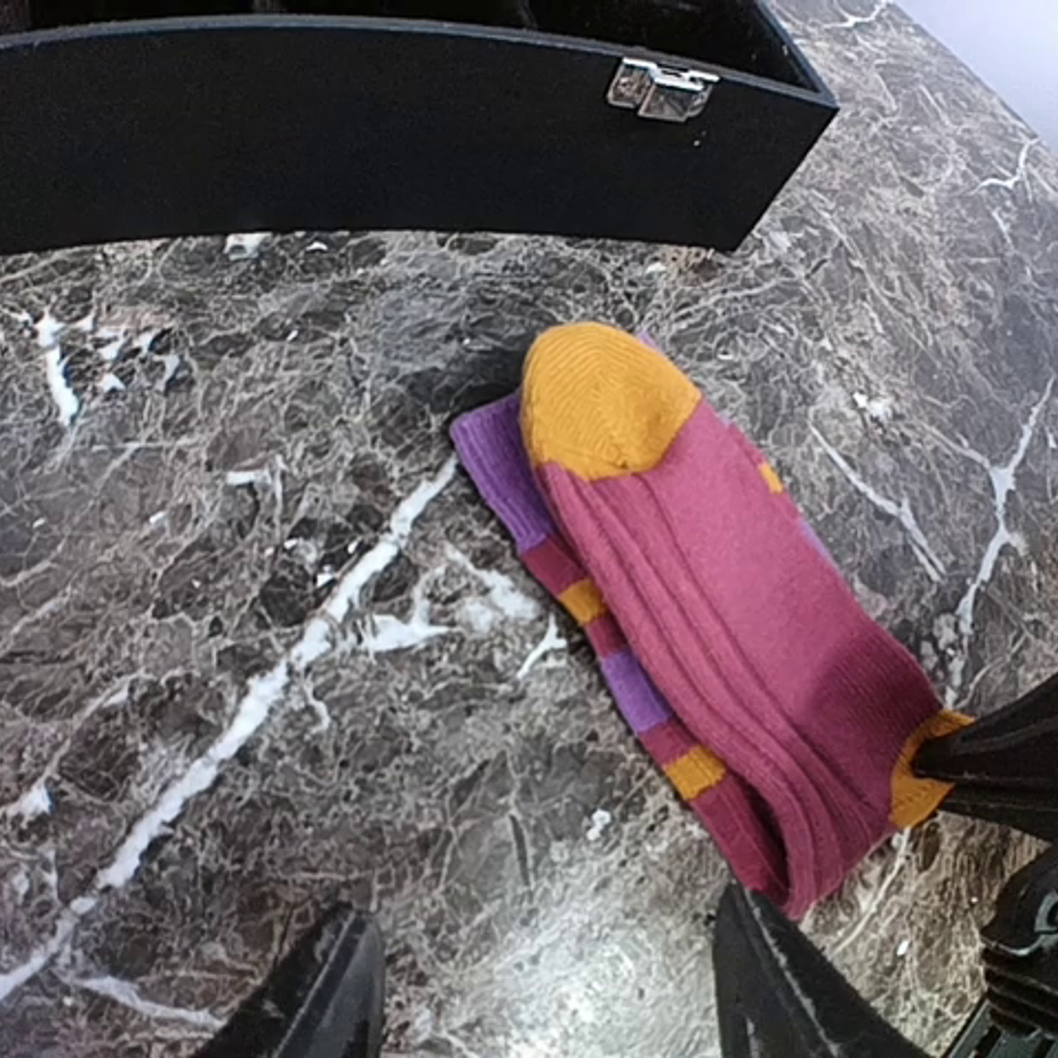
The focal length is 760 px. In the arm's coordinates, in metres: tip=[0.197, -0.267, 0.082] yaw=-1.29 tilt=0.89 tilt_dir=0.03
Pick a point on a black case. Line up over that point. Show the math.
Black case: pixel (14, 126)
Where the gripper would land: (448, 900)
Gap right in the picture ≈ -0.134 m
Gap up in the picture ≈ 0.167 m
Picture right, in the arm's axes = (cos(yaw), sin(yaw)) = (cos(-1.29), sin(-1.29)) = (0.277, -0.961)
Picture up, in the arm's axes = (-sin(yaw), cos(yaw)) = (0.961, 0.277)
Move = gap right · picture right + gap up · picture up = -0.134 · (0.277, -0.961) + 0.167 · (0.961, 0.277) = (0.123, 0.175) m
Goal = tip + move = (0.197, -0.267) + (0.123, 0.175) = (0.320, -0.092) m
Length of the move = √(0.123² + 0.175²) = 0.214 m
Lined up before moving (within 0.02 m)? 0.214 ≥ 0.02, so no
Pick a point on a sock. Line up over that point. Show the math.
Sock: pixel (754, 638)
Where the gripper would land: (448, 900)
Gap right in the picture ≈ 0.078 m
Gap up in the picture ≈ 0.064 m
Picture right, in the arm's axes = (cos(yaw), sin(yaw)) = (cos(-1.29), sin(-1.29)) = (0.277, -0.961)
Picture up, in the arm's axes = (-sin(yaw), cos(yaw)) = (0.961, 0.277)
Move = gap right · picture right + gap up · picture up = 0.078 · (0.277, -0.961) + 0.064 · (0.961, 0.277) = (0.083, -0.057) m
Goal = tip + move = (0.197, -0.267) + (0.083, -0.057) = (0.280, -0.324) m
Length of the move = √(0.083² + (-0.057)²) = 0.101 m
Lined up before moving (within 0.02 m)? 0.101 ≥ 0.02, so no
